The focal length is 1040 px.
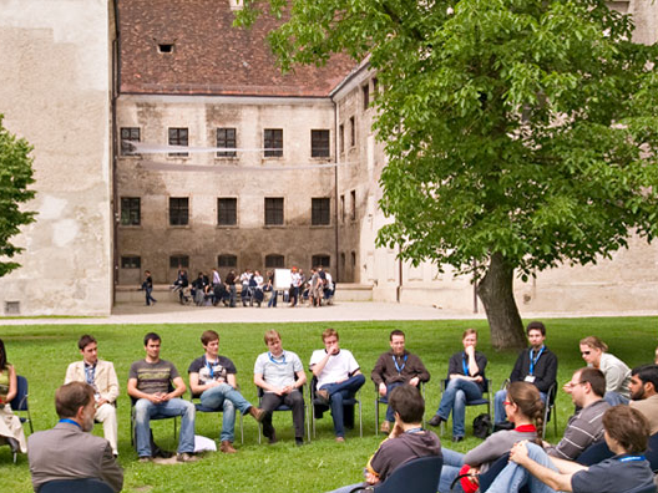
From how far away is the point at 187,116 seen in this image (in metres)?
51.1

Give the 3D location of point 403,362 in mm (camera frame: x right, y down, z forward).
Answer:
(847, 1330, 11983)

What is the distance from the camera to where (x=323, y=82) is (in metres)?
52.4

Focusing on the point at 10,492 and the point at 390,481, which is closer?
the point at 390,481

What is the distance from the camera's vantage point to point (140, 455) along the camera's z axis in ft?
34.8

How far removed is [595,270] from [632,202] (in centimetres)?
1681

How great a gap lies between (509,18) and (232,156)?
1411 inches

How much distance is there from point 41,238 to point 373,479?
98.8 ft

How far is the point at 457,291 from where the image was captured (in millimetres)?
35429

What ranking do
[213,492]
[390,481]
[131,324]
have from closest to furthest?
[390,481] → [213,492] → [131,324]

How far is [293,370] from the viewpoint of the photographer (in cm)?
1190

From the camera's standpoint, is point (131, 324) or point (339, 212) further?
point (339, 212)

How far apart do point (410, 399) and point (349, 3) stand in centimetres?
1389

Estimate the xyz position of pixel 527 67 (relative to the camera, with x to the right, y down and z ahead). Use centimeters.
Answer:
(322, -290, 1680)

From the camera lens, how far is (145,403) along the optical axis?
423 inches

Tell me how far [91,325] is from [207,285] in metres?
15.3

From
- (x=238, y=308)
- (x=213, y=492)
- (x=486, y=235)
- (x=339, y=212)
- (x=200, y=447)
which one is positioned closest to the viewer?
(x=213, y=492)

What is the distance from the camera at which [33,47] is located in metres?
35.2

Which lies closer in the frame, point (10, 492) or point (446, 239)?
point (10, 492)

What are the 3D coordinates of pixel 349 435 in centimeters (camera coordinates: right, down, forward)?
(23, 217, 1206)

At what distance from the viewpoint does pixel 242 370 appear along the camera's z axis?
18.0 metres

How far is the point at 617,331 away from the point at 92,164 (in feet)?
61.0

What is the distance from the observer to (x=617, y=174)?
17.5 meters
